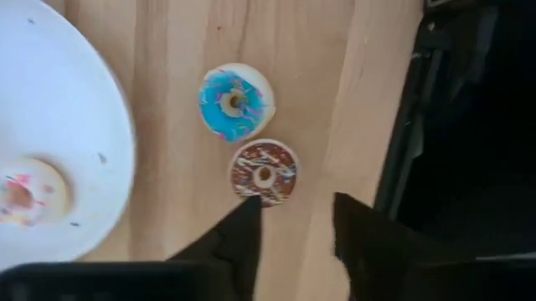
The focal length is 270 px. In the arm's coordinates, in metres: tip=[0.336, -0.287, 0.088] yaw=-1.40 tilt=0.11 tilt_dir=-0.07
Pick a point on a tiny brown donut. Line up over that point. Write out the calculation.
Tiny brown donut: pixel (264, 172)
Where the gripper would land: (283, 156)
Error right in the picture ≈ -0.012 m
Error up in the picture ≈ -0.013 m
Picture right, in the arm's axes = (cos(yaw), sin(yaw)) = (cos(-1.40), sin(-1.40)) = (0.170, -0.985)
Picture up, in the arm's axes = (-sin(yaw), cos(yaw)) = (0.985, 0.170)
Move = error right * picture right + error up * picture up = -0.012 * (0.170, -0.985) + (-0.013) * (0.985, 0.170) = (-0.015, 0.010) m
Goal = tip + move = (0.336, -0.287) + (-0.015, 0.010) = (0.321, -0.277) m
Distance to move = sqrt((-0.015)^2 + 0.010^2) = 0.018 m
Lined up before the move (within 0.02 m)? 0.018 < 0.02, so yes
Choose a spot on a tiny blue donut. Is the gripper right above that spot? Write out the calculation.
Tiny blue donut: pixel (236, 101)
Where the gripper would land: (283, 156)
Error right in the picture ≈ -0.029 m
Error up in the picture ≈ 0.036 m
Picture right, in the arm's axes = (cos(yaw), sin(yaw)) = (cos(-1.40), sin(-1.40)) = (0.170, -0.985)
Picture up, in the arm's axes = (-sin(yaw), cos(yaw)) = (0.985, 0.170)
Move = error right * picture right + error up * picture up = -0.029 * (0.170, -0.985) + 0.036 * (0.985, 0.170) = (0.031, 0.035) m
Goal = tip + move = (0.336, -0.287) + (0.031, 0.035) = (0.367, -0.252) m
Distance to move = sqrt(0.031^2 + 0.035^2) = 0.047 m
Lined up (within 0.02 m)? 0.047 >= 0.02, so no
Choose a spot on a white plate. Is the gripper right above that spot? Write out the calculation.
White plate: pixel (75, 99)
Where the gripper would land: (283, 156)
Error right in the picture ≈ -0.141 m
Error up in the picture ≈ 0.036 m
Picture right, in the arm's axes = (cos(yaw), sin(yaw)) = (cos(-1.40), sin(-1.40)) = (0.170, -0.985)
Picture up, in the arm's axes = (-sin(yaw), cos(yaw)) = (0.985, 0.170)
Move = error right * picture right + error up * picture up = -0.141 * (0.170, -0.985) + 0.036 * (0.985, 0.170) = (0.011, 0.145) m
Goal = tip + move = (0.336, -0.287) + (0.011, 0.145) = (0.347, -0.142) m
Distance to move = sqrt(0.011^2 + 0.145^2) = 0.145 m
Lined up (within 0.02 m)? 0.145 >= 0.02, so no
